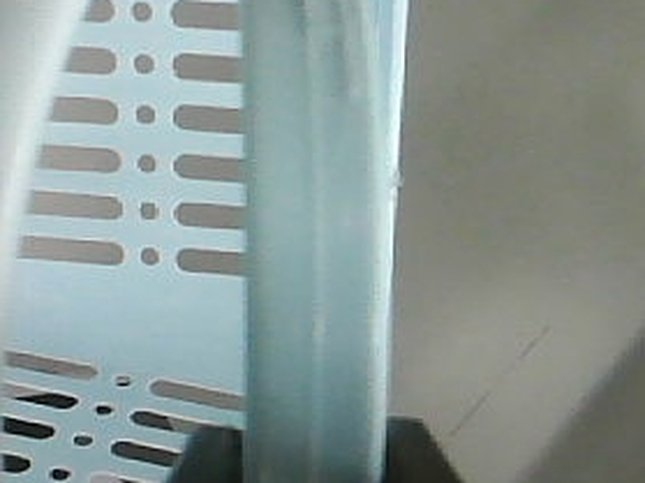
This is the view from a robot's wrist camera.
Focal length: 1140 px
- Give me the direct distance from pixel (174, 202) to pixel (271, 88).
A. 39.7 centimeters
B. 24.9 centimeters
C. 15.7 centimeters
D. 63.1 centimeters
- B. 24.9 centimeters
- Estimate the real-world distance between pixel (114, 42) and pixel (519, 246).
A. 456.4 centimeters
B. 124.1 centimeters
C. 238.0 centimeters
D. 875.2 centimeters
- B. 124.1 centimeters
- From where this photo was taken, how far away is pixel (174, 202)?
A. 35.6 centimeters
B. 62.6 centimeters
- A. 35.6 centimeters
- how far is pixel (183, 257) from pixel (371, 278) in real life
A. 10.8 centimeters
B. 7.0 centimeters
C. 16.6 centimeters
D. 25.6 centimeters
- D. 25.6 centimeters
